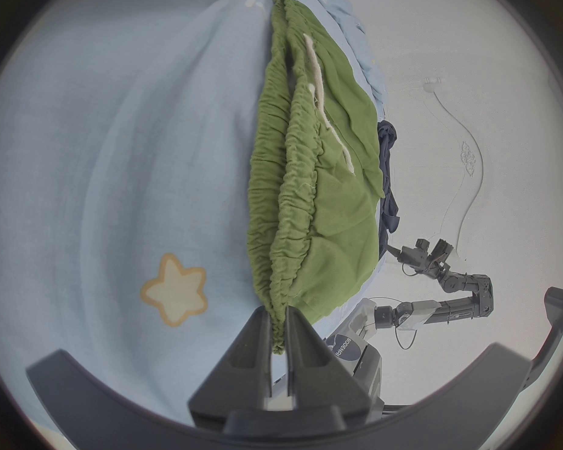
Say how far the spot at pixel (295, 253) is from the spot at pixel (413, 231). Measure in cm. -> 102.7 centimeters
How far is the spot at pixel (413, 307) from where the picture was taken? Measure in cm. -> 39.9 centimeters
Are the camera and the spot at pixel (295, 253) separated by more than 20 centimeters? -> No
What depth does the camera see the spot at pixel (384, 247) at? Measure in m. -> 0.553 meters
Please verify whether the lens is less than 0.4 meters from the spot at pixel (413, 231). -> No
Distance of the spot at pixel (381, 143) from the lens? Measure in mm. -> 511 millimeters
